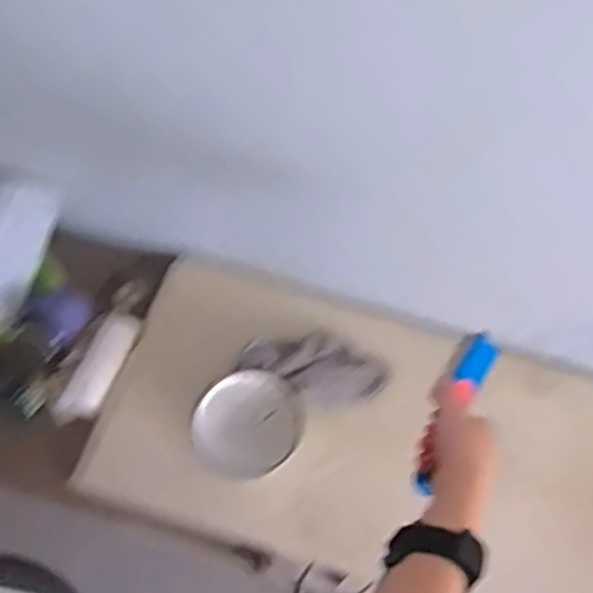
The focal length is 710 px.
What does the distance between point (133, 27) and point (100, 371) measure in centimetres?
65.0

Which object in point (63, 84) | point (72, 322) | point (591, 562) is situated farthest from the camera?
point (63, 84)

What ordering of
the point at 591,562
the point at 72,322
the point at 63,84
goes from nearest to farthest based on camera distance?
1. the point at 591,562
2. the point at 72,322
3. the point at 63,84

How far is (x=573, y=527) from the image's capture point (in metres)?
0.902

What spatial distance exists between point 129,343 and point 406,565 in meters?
0.611

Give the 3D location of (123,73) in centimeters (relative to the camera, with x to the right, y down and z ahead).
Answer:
(-32.2, -41.6, 133.1)

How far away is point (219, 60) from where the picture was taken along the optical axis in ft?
4.597

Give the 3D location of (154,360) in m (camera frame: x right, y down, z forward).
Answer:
(-0.192, 0.086, 0.978)

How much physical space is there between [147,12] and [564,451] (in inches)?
39.22

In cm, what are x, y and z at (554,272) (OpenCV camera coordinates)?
(35.9, -3.3, 96.9)

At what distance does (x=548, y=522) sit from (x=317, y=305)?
16.50 inches

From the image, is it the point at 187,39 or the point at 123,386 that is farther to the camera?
the point at 187,39

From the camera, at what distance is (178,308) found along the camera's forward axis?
1.006m

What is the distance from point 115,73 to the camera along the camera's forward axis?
1326mm

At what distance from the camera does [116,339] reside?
0.994 m

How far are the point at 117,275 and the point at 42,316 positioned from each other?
137 millimetres

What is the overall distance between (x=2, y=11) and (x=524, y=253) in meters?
0.887

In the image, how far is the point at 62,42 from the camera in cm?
123.5

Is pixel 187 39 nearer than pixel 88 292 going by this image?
No

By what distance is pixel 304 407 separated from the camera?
91.6 cm

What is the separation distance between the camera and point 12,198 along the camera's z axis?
98.9cm

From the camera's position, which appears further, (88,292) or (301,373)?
(88,292)

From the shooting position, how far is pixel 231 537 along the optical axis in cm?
98.4
